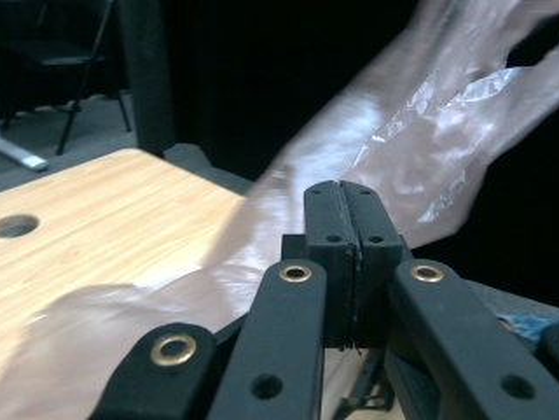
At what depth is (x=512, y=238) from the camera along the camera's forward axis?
1.146 metres

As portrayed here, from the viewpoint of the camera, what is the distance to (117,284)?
17.05 inches

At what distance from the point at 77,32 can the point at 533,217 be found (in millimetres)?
2263

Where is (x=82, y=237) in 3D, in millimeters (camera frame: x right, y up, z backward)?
(-243, -34, -490)

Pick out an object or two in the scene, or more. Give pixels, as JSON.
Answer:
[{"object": "translucent plastic bag", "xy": [427, 149]}]

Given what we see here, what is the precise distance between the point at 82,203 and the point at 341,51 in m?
0.804

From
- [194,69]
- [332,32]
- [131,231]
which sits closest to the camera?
[131,231]

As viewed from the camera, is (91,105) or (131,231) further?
(91,105)

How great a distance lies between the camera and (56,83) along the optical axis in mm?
2117

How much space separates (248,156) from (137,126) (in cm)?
50.7

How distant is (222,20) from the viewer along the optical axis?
1249 millimetres

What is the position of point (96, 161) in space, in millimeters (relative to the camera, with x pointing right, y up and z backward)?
(-298, 79, -645)

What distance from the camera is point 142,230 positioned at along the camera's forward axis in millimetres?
516

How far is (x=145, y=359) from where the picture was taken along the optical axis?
58 millimetres

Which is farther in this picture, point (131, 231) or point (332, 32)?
point (332, 32)

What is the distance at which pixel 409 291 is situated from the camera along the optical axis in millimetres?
69

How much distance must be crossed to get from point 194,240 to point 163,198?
110 mm

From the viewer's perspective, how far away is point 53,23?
202.0 centimetres
